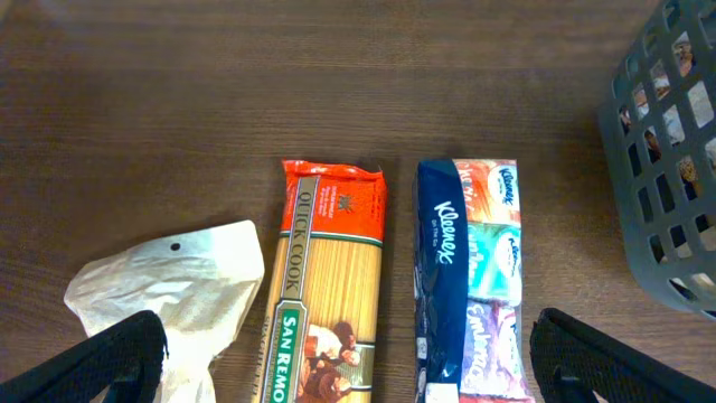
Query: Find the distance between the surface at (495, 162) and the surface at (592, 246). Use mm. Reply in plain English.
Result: The segment joining the surface at (495, 162) and the surface at (592, 246) has a length of 118 millimetres.
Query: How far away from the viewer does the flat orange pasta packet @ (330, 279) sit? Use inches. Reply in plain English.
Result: Measured from the camera, the flat orange pasta packet @ (330, 279) is 10.7 inches away.
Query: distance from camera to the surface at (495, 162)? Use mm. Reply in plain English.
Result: The range from the camera to the surface at (495, 162) is 270 millimetres.
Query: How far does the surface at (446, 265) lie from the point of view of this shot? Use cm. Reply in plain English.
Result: From where the picture was taken, the surface at (446, 265) is about 23.6 centimetres away.
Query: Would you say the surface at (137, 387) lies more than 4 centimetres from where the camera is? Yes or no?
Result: Yes.
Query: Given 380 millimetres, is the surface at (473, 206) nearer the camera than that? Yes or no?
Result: Yes.
